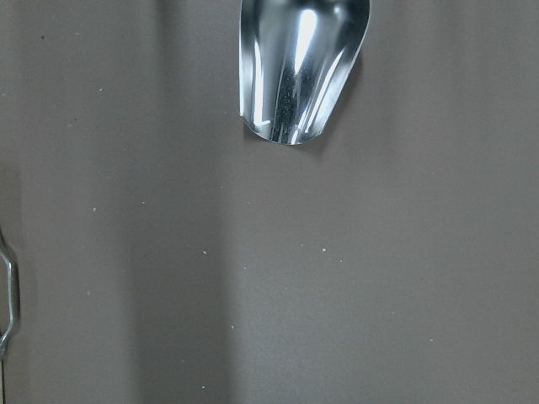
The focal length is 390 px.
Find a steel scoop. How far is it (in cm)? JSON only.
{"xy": [300, 45], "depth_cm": 30.5}
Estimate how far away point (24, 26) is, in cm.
33.6
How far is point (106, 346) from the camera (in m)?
0.343
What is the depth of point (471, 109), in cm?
32.8
